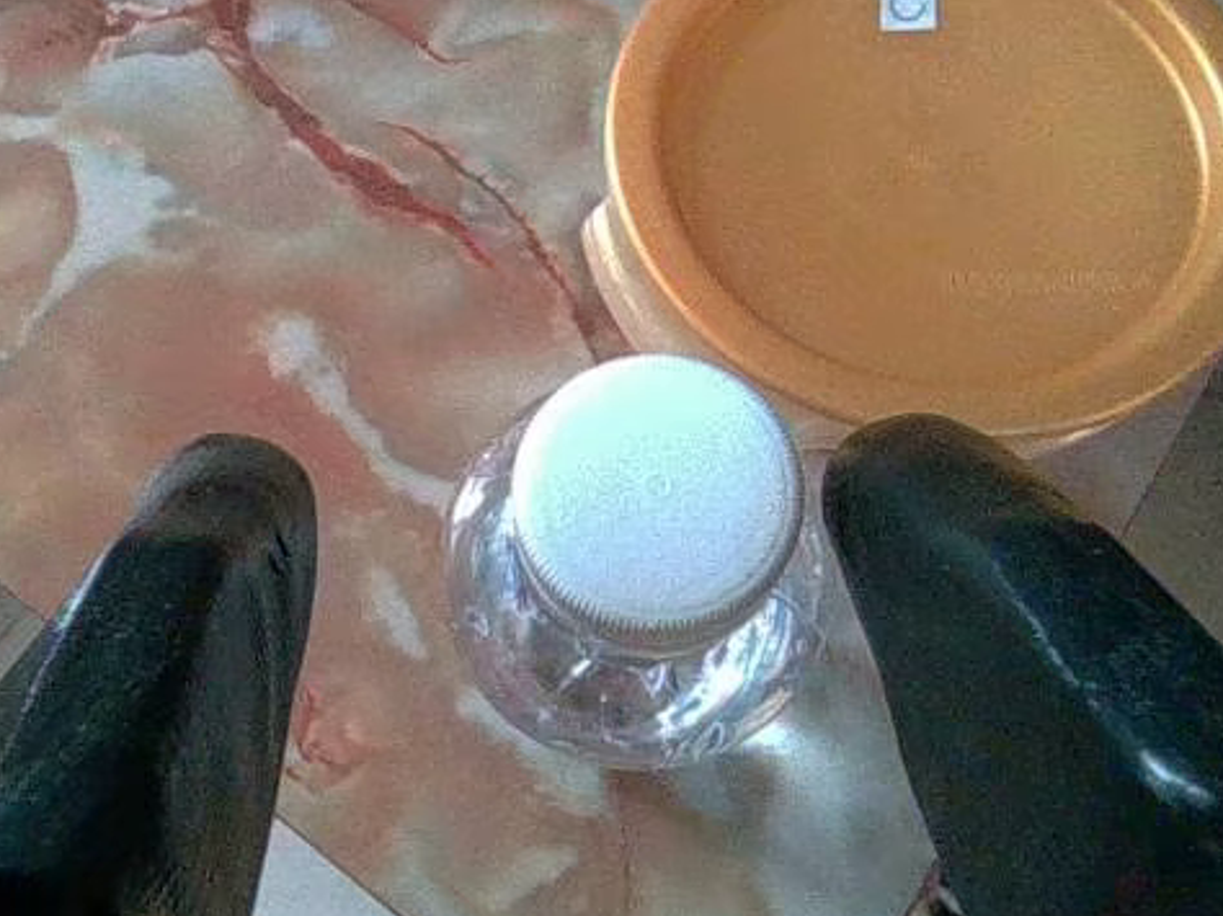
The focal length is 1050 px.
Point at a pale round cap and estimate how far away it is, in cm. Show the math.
Location: (654, 470)
Opposite edges: (522, 546), (789, 443)
Apparent size = sqrt((789 - 522)^2 + (546 - 443)^2) = 286 px
Real size ≈ 2.7 cm
Distance from the camera = focal length * real size / apparent size = 1050 * 2.7 / 286 = 9.9 cm
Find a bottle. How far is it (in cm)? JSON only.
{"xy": [636, 550], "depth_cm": 9.7}
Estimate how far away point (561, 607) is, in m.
0.099
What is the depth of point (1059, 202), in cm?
20.1
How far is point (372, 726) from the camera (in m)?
0.216
